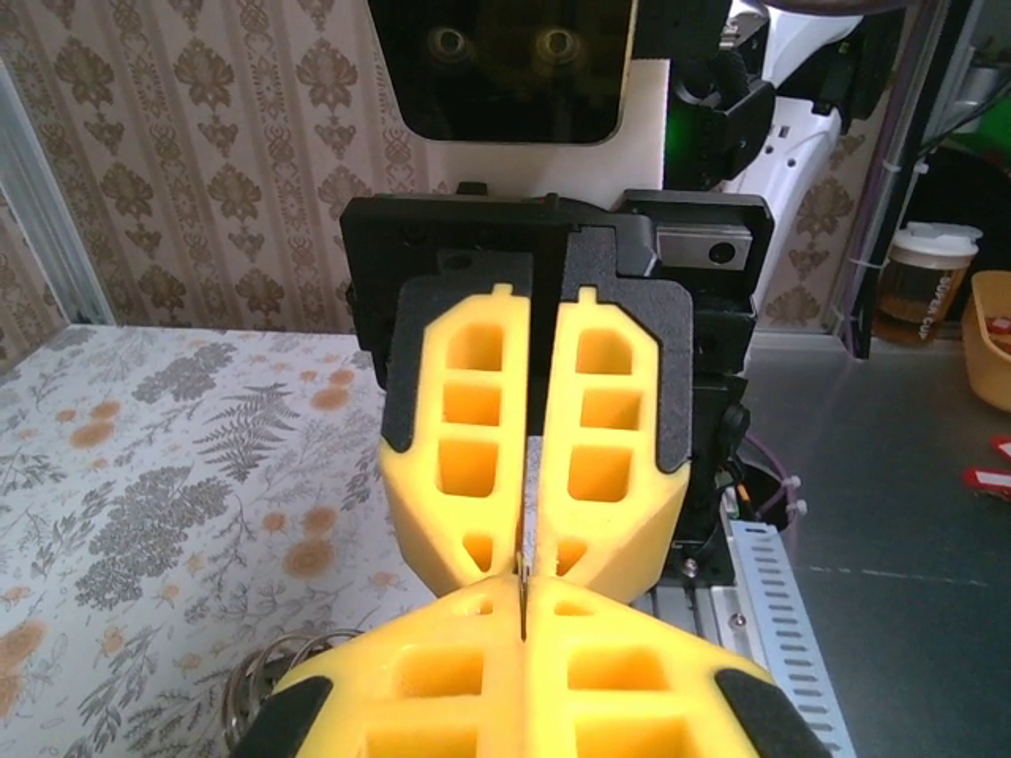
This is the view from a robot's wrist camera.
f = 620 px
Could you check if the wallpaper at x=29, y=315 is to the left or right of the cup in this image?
left
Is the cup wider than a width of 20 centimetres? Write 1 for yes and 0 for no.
0
